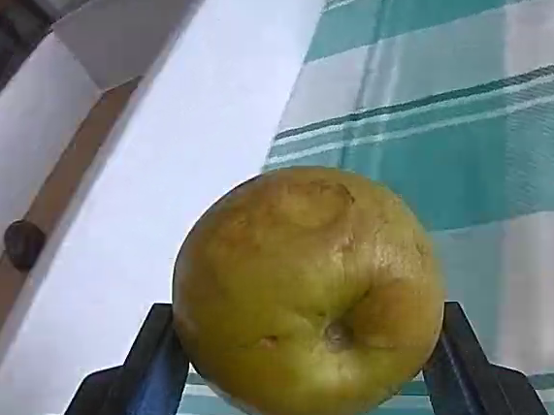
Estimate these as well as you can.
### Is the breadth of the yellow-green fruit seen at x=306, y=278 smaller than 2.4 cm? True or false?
False.

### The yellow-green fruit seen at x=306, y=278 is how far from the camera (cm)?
Around 9.0 cm.

